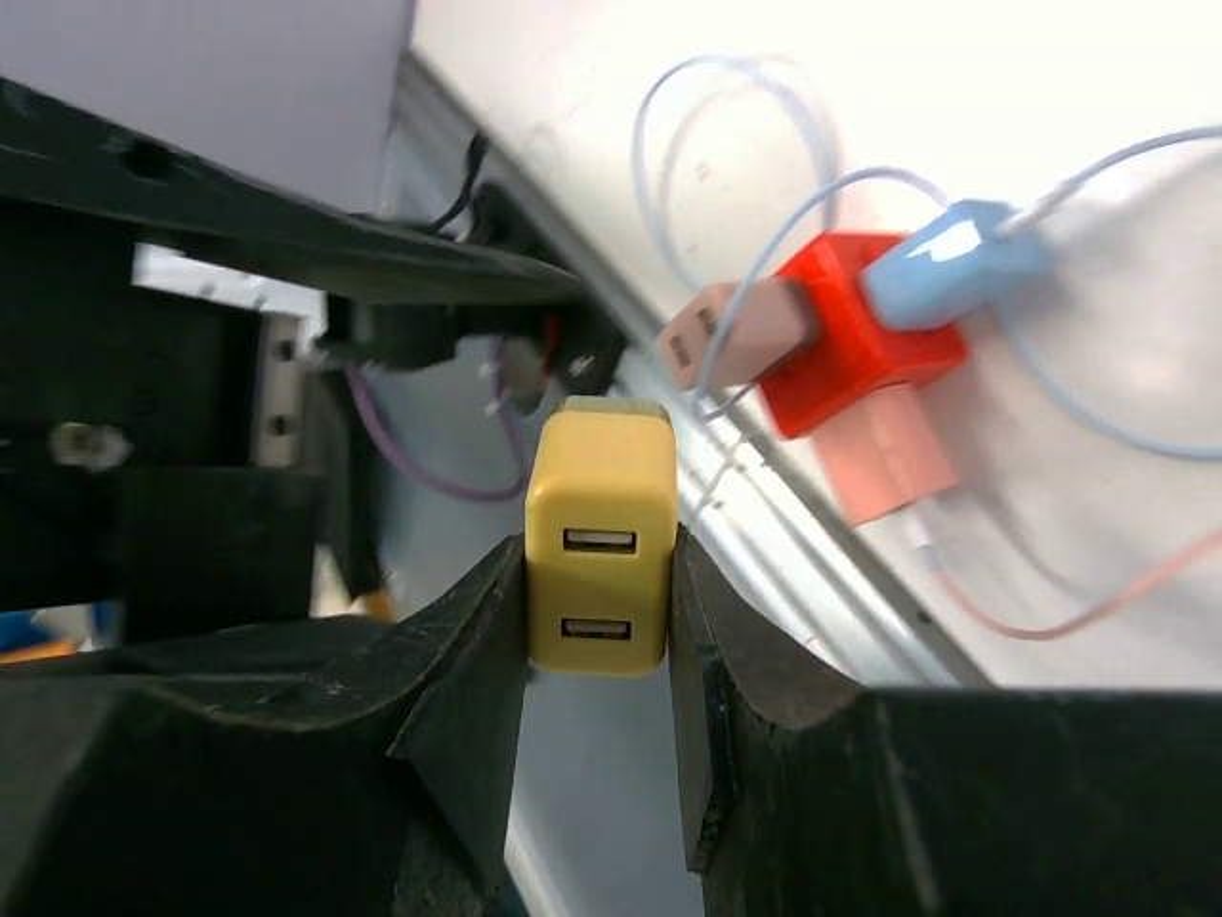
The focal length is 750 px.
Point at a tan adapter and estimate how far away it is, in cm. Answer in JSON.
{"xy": [604, 482], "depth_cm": 12.7}
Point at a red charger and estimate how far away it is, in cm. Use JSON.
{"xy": [860, 358], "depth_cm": 26.5}
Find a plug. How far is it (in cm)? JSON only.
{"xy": [961, 262], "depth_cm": 24.0}
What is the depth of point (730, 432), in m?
0.41
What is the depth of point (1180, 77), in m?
0.23
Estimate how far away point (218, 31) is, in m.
0.57
